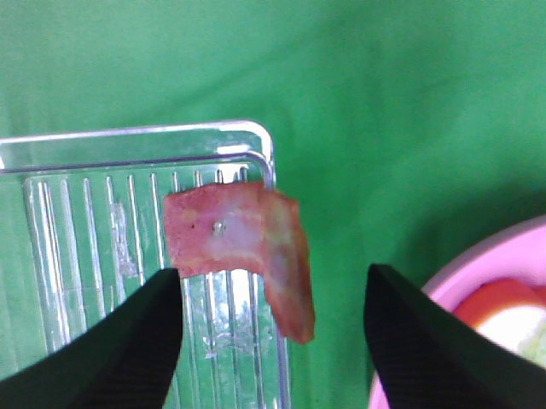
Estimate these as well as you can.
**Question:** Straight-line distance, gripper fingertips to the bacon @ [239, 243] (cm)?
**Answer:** 8.4

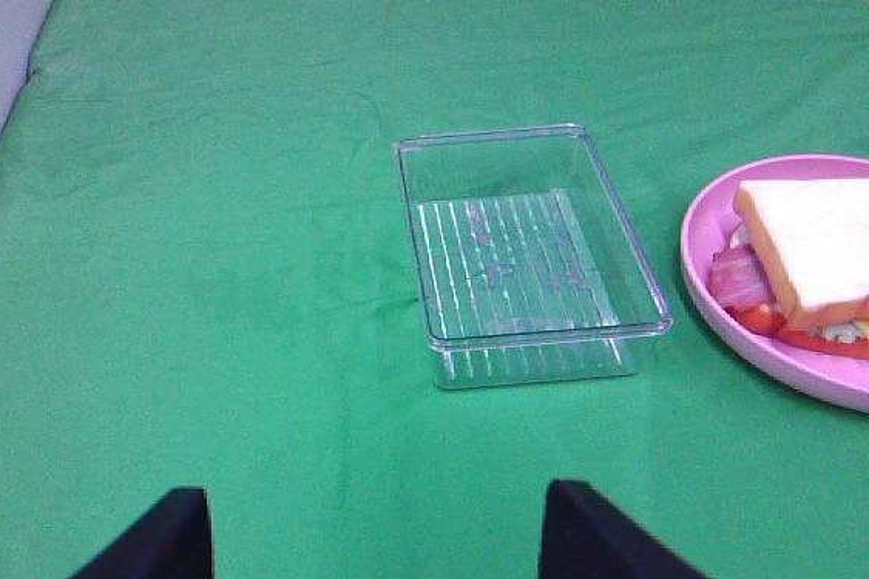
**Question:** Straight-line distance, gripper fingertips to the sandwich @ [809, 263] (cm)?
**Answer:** 39.9

